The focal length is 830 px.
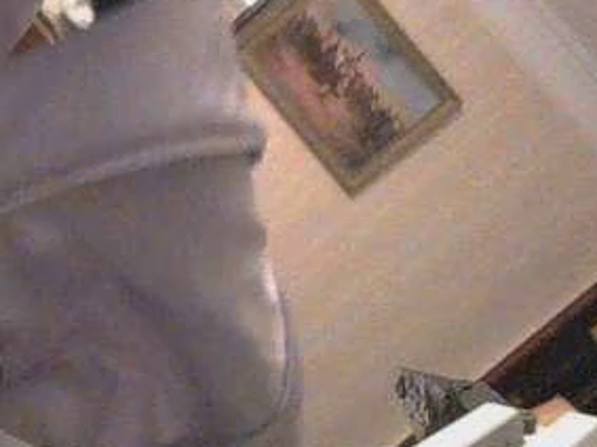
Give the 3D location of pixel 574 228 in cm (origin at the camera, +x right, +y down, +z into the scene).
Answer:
(116.4, 1.7, 378.6)

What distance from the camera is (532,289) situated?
12.415ft

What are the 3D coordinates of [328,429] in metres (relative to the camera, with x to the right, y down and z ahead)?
(0.116, 0.900, 3.725)

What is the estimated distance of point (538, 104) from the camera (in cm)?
372.5

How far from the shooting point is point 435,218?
3708mm

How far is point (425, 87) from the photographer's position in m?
3.654

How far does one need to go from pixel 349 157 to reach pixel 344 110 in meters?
0.200

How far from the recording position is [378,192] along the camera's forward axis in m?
3.670

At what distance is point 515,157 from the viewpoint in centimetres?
372.9

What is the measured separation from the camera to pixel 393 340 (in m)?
3.730

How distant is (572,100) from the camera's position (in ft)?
12.238

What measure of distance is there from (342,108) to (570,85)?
3.174 ft

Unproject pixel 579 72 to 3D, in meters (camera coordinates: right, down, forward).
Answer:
(1.168, -0.645, 3.708)

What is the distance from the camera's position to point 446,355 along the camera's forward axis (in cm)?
376.1

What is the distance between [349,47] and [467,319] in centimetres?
128.4

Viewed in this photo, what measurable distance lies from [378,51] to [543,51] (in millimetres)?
694
